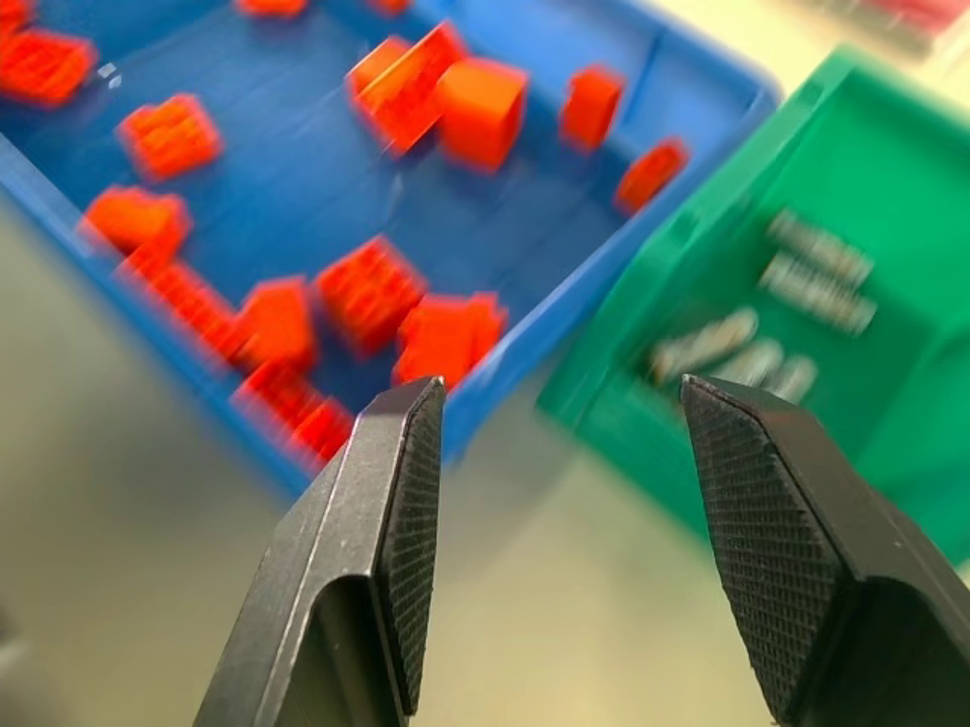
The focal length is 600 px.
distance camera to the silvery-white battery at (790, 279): 26.9 centimetres
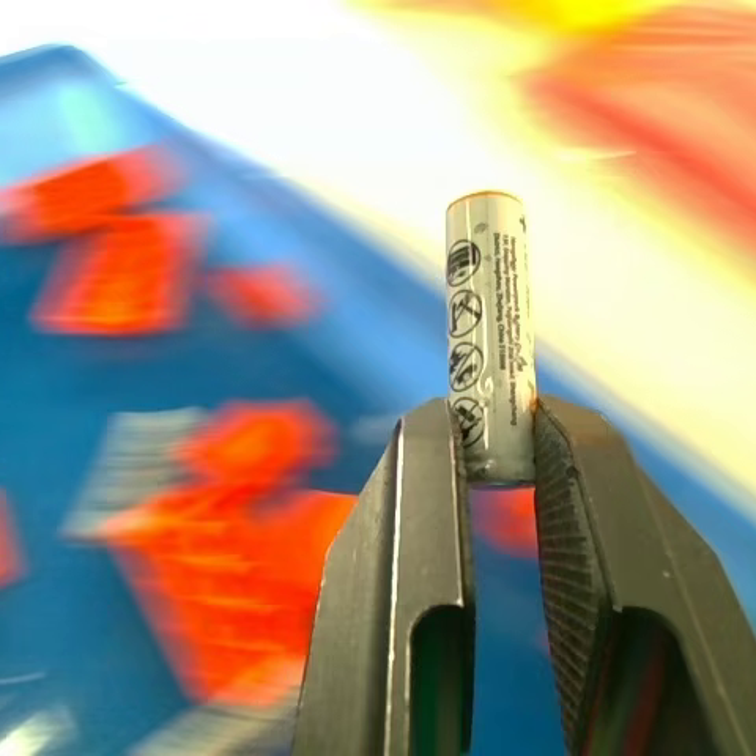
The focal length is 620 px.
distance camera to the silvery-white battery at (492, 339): 9.9 centimetres
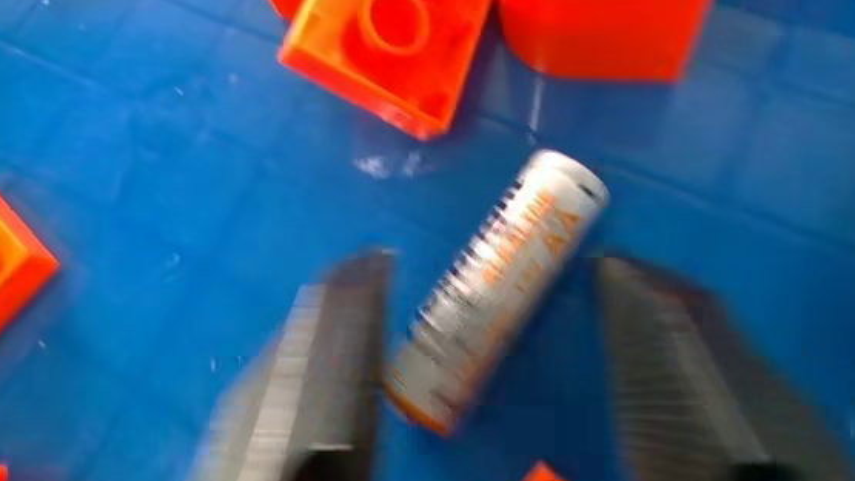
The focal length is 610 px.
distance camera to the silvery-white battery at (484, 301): 10.2 centimetres
